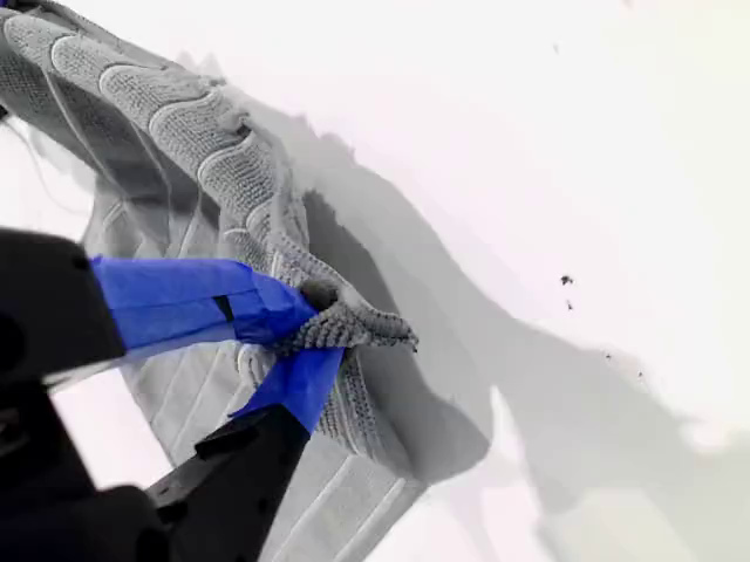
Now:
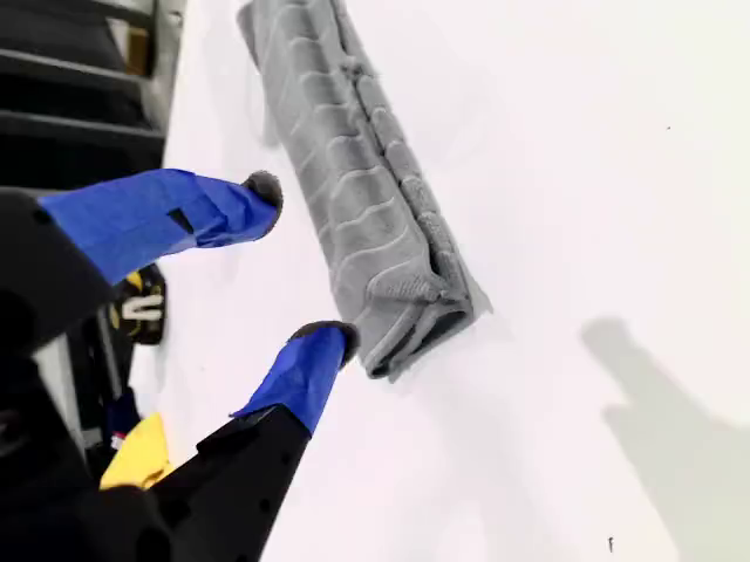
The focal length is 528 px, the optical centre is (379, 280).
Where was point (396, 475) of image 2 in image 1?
out of view
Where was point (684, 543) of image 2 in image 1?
out of view
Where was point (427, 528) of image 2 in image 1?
out of view
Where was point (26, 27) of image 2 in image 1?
out of view
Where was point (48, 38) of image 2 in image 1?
out of view
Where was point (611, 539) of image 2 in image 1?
out of view
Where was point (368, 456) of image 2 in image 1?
out of view
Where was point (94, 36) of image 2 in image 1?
out of view
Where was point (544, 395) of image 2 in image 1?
out of view
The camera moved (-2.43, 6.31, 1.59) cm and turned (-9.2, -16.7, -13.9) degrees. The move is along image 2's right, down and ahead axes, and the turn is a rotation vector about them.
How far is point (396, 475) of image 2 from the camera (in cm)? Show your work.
Same point in image 1: out of view, so can't triangulate
Depth ~ 32.3 cm
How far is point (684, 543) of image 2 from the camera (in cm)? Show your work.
Same point in image 1: out of view, so can't triangulate
Depth ~ 18.8 cm
